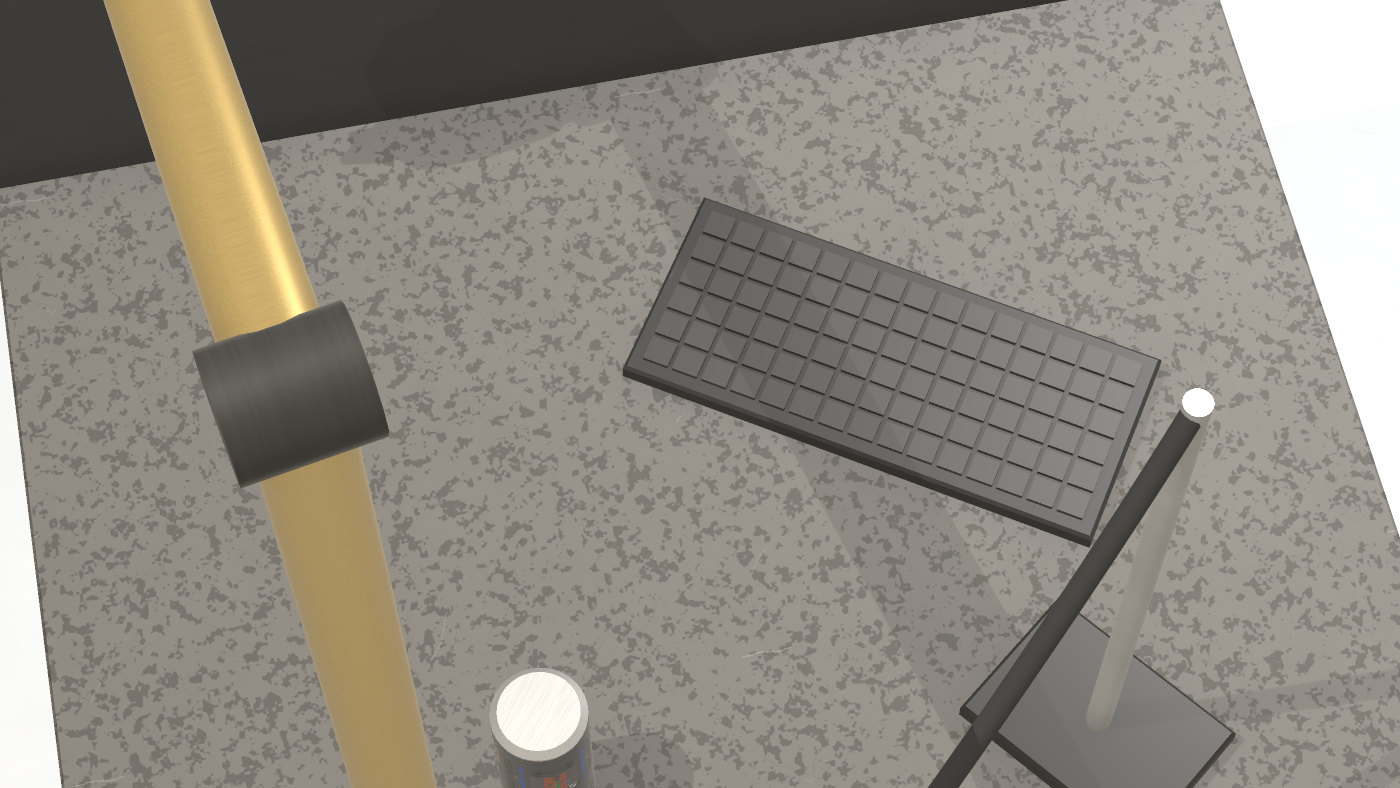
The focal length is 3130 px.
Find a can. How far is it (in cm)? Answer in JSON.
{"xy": [542, 731], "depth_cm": 166.6}
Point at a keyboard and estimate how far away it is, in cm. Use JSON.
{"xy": [894, 370], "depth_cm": 189.4}
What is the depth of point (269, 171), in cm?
119.5
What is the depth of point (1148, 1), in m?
2.032
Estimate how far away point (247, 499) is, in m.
1.875
